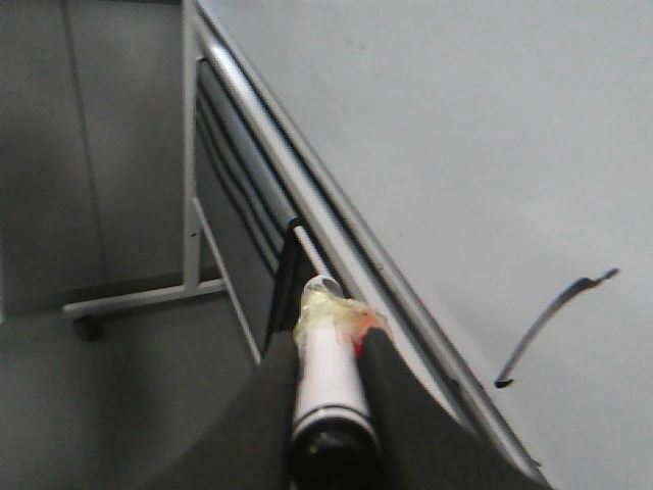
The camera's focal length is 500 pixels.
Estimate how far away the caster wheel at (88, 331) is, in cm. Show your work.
Real size ≈ 5.9 cm
Opposite edges: (82, 318), (94, 341)
Size in the image = √((94 - 82)² + (341 - 318)²) = 26 px
Distance from the camera = focal length × real size / size in the image = 500 × 5.9 / 26 = 113.5 cm
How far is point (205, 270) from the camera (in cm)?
124.8
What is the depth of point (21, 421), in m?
1.000
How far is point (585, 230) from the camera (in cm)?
23.2
